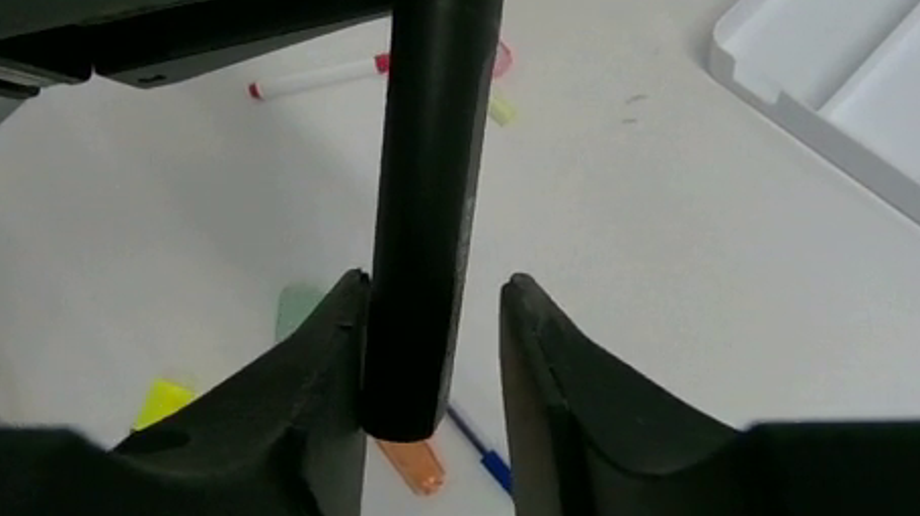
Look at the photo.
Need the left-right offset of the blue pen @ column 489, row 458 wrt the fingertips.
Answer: Right 2.4 centimeters
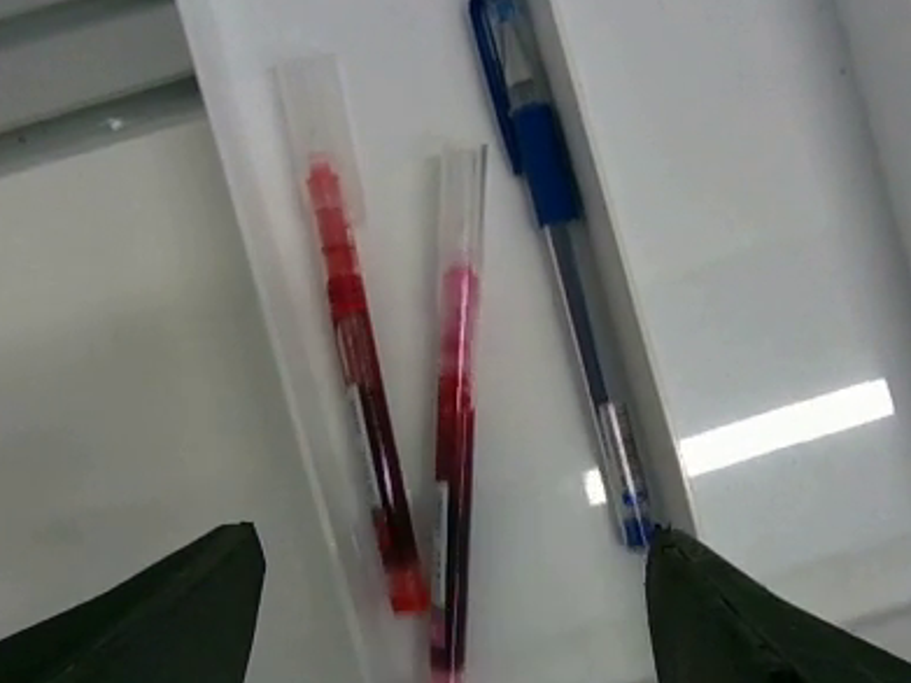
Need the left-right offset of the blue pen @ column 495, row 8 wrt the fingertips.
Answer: Right 1.0 centimeters
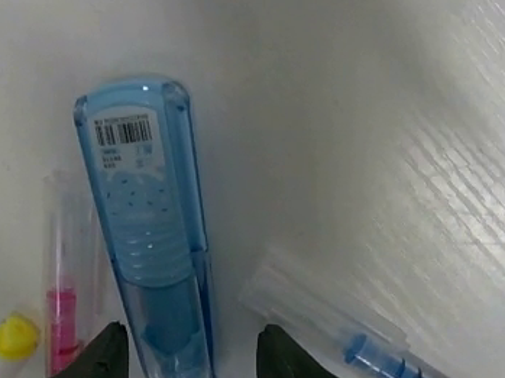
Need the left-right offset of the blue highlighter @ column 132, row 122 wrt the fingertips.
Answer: Left 1.3 centimeters
